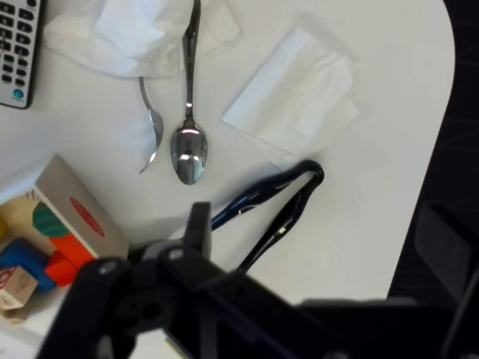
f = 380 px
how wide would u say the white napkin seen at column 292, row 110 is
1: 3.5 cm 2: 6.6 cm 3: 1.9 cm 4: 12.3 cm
4
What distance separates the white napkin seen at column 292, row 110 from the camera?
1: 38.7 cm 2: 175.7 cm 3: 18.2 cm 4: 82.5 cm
1
